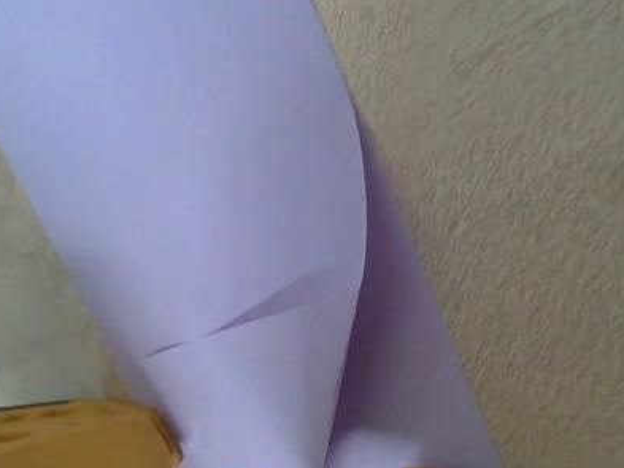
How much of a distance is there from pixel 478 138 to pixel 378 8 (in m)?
0.019

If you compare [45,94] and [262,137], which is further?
[45,94]

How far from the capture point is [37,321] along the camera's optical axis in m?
0.182

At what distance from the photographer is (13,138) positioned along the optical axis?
0.153m

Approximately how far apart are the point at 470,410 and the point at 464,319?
13mm

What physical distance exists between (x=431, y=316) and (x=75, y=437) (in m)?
0.084

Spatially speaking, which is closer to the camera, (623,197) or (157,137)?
(623,197)

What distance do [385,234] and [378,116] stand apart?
0.60 inches

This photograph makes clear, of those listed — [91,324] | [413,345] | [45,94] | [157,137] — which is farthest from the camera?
[91,324]

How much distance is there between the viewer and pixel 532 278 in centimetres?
7.0

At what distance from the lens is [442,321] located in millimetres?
81

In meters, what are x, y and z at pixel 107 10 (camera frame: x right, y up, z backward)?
(-0.035, 0.038, -0.110)

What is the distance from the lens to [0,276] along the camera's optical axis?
0.191 m

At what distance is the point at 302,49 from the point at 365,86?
11 millimetres

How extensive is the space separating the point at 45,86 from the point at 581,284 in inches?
4.50

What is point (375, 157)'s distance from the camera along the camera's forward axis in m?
0.080

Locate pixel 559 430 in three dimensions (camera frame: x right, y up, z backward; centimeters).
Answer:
(3.0, -2.4, -7.3)

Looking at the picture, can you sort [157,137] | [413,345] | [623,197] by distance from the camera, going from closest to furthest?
[623,197], [413,345], [157,137]

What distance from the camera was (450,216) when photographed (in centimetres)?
7.5

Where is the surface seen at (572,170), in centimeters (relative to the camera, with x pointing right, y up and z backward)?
(2.7, 0.6, -6.3)

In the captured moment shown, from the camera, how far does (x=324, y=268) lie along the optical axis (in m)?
0.093

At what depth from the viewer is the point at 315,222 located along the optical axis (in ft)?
0.299

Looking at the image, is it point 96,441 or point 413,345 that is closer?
point 413,345
